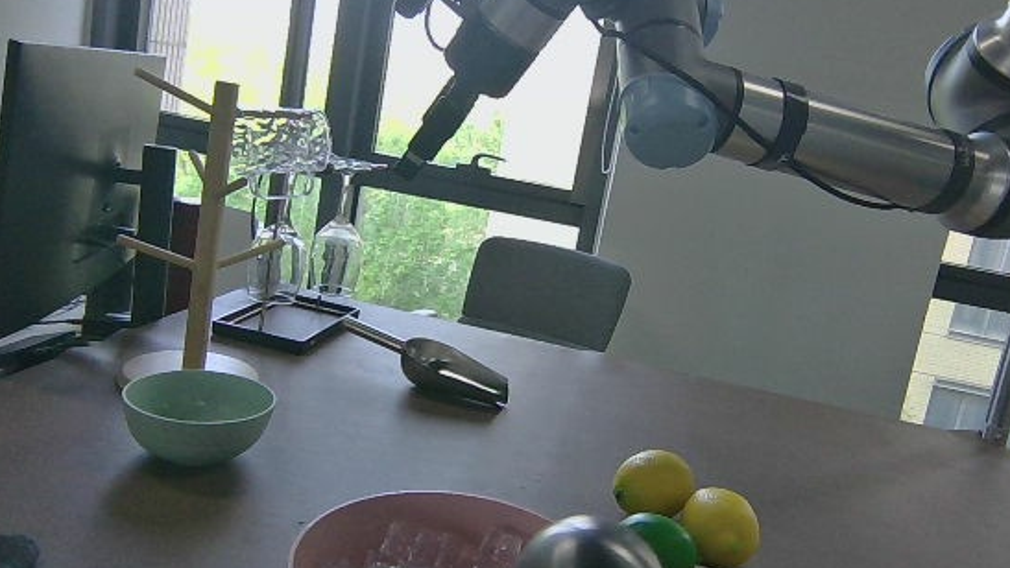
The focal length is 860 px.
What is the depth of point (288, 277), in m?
1.17
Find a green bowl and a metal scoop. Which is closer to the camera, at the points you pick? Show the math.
Green bowl: pixel (200, 436), depth: about 74.1 cm
Metal scoop: pixel (434, 364), depth: about 107.8 cm
Depths: 74.1 < 107.8
Closer: green bowl
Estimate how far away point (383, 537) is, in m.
0.58
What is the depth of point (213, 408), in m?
0.84
